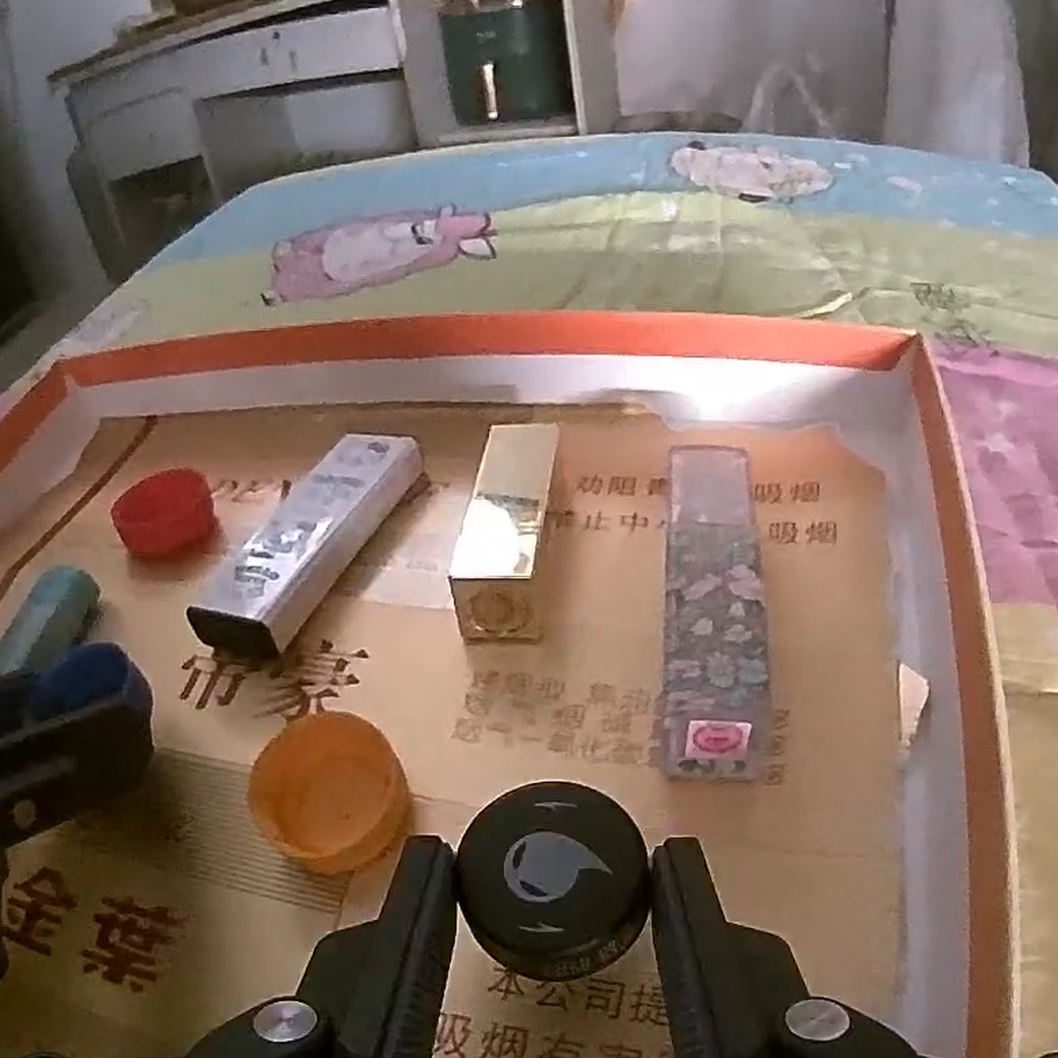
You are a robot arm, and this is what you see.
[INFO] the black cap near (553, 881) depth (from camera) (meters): 0.12
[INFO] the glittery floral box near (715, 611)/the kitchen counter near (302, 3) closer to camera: glittery floral box
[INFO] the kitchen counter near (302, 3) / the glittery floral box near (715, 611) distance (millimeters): 1632
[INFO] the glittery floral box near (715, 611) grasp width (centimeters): 2
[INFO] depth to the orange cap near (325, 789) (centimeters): 15
